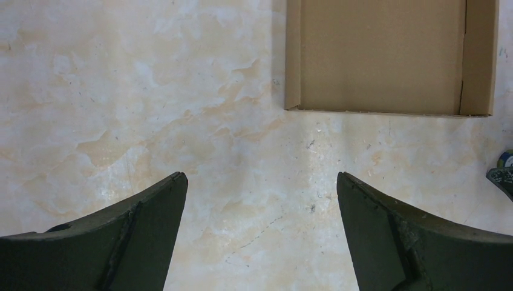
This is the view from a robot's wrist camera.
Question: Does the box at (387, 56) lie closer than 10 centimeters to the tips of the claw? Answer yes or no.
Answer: No

